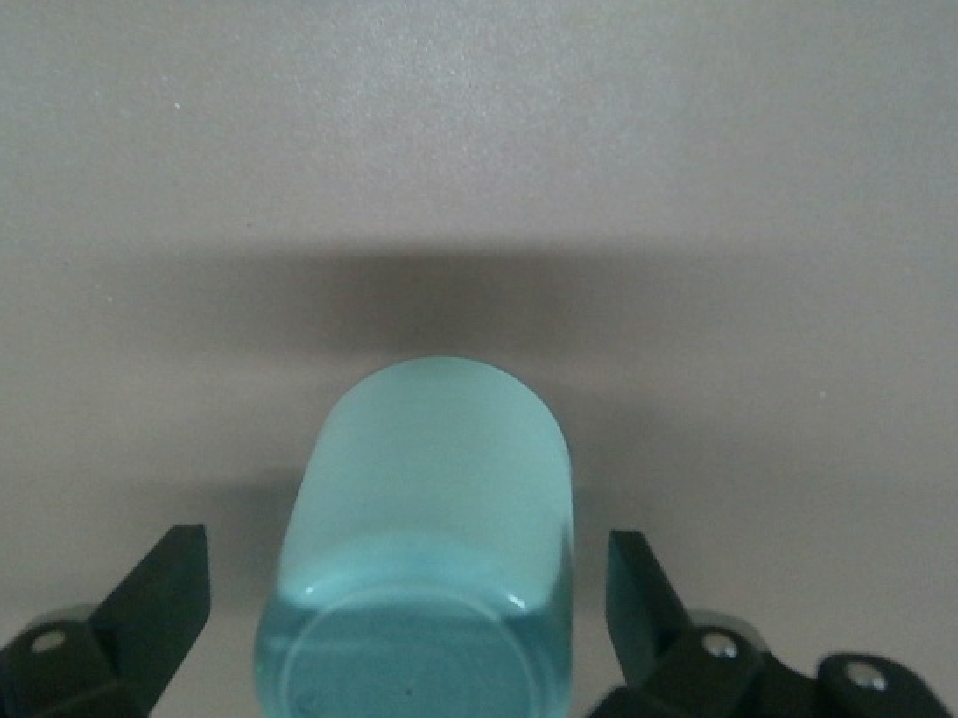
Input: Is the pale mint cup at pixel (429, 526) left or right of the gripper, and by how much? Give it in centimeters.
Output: right: 0.5
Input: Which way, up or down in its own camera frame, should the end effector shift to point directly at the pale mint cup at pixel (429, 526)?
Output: up
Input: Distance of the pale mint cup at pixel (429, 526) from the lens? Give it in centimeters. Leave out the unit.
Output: 11.6
